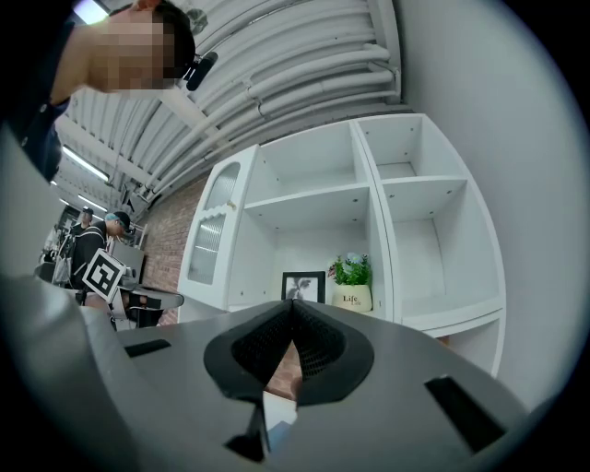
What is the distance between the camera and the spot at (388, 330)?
0.053 m or so.
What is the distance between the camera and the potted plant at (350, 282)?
0.379 m or so.
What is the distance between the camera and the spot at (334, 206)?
0.410 m or so.
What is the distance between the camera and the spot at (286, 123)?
1.032 m or so.
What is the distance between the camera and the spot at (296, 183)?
0.712 m or so.
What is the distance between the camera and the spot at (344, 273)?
0.391 m or so.
